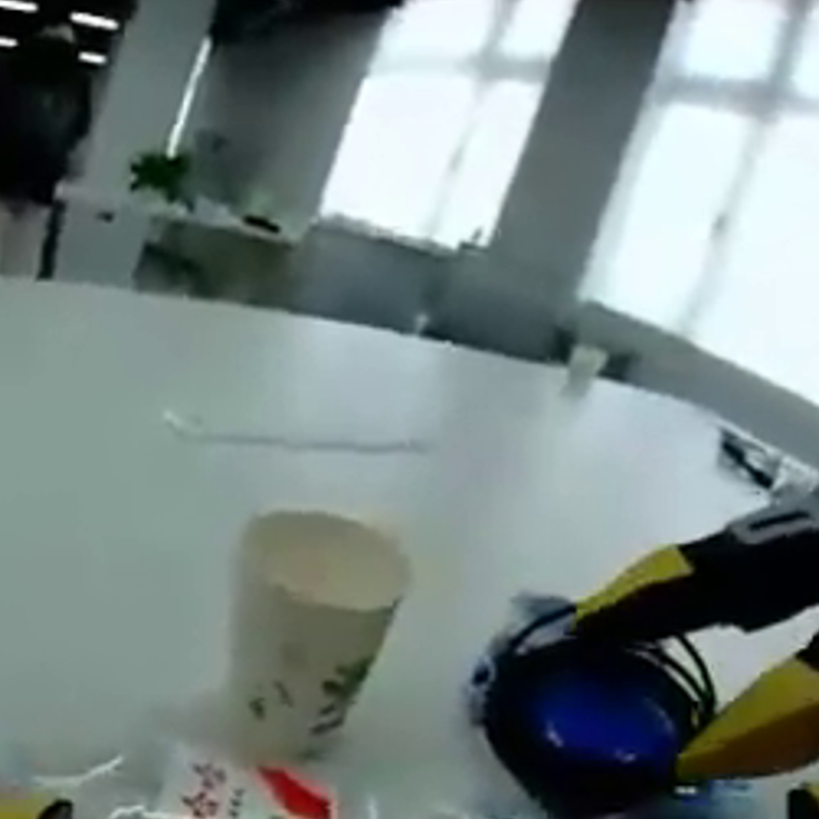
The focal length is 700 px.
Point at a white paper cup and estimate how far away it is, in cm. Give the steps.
Location: (322, 574)
Edge pixels: (307, 755), (327, 516)
Apparent span = sqrt((327 - 307)^2 + (755 - 516)^2) = 240 px
Real span: about 9.9 cm
Distance = focal length * real span / apparent span = 700 * 9.9 / 240 = 28.9 cm
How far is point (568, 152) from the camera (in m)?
2.942
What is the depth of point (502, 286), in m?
2.552
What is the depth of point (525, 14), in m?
3.058
